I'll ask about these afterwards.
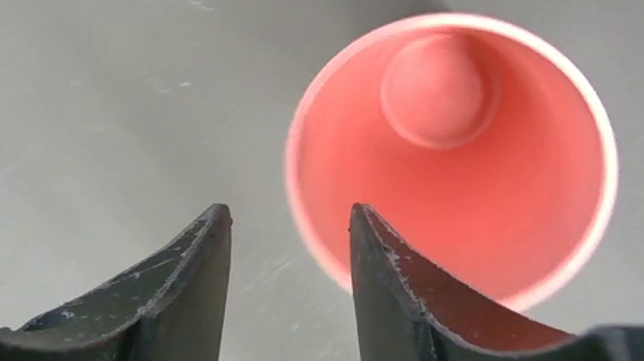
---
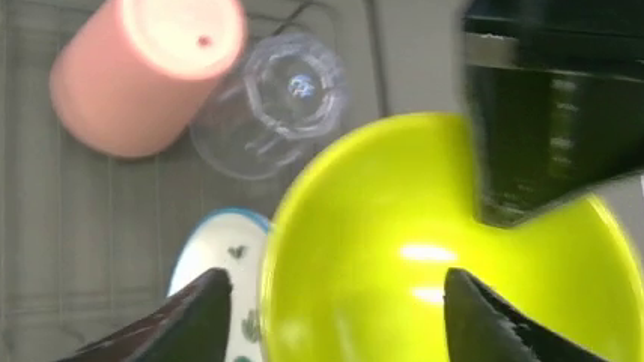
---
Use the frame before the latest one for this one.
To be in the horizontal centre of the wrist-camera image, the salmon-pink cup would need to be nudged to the left.
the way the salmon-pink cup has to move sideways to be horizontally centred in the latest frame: right.
